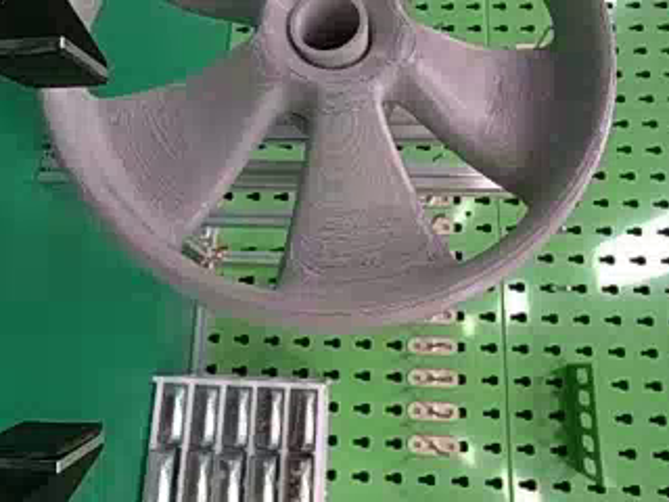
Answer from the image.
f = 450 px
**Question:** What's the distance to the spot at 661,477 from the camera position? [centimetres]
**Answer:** 66.7

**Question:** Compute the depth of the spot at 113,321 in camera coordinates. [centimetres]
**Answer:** 49.1

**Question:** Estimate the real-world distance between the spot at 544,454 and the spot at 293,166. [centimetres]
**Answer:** 60.5

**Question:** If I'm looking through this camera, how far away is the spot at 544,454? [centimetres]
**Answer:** 68.1

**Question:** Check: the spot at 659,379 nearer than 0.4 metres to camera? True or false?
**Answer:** False

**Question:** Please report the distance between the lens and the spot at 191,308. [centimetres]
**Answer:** 71.8

